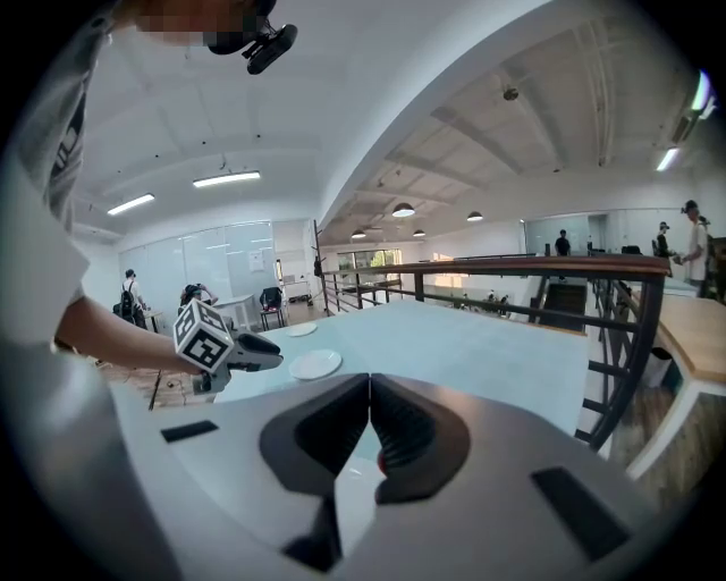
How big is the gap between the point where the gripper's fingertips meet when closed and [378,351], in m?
0.438

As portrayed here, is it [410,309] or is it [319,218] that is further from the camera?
[319,218]

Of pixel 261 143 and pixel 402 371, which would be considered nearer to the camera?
pixel 402 371

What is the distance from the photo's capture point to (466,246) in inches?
218.36

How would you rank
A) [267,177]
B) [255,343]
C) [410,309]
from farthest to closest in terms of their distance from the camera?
[267,177] → [410,309] → [255,343]

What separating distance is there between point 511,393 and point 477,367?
0.367 feet

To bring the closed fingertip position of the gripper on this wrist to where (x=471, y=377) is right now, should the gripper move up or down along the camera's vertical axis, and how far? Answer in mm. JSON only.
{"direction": "down", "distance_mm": 149}

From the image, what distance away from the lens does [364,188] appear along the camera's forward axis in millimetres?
4342

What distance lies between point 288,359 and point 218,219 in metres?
4.288

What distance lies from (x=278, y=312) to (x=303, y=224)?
249.4 cm

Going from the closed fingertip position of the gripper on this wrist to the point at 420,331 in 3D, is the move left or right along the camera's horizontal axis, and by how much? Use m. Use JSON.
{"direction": "right", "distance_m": 0.193}

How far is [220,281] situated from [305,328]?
376.9 centimetres

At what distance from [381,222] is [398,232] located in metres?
0.705

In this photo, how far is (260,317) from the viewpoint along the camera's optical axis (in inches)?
131.77

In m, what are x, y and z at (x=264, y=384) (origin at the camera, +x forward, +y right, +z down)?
(0.377, -0.280, 0.254)

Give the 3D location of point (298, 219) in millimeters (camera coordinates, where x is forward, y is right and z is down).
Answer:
(3713, -1691, -1621)

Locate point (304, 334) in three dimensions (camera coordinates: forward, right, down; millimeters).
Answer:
(712, -290, 202)

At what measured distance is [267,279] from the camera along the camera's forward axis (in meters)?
3.520

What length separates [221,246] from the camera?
3.018 metres

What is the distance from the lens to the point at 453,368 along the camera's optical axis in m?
0.377

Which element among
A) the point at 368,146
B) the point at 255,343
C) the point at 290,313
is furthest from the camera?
the point at 290,313

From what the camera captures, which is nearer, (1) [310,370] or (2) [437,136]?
(1) [310,370]

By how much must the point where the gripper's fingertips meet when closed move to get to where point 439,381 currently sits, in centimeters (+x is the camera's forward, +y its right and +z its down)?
(23.3, 16.1, 15.6)

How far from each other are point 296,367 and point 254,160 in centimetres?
420.0

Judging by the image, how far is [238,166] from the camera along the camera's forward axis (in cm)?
262.2

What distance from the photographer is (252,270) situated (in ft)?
11.015

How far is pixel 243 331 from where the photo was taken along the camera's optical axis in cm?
29.3
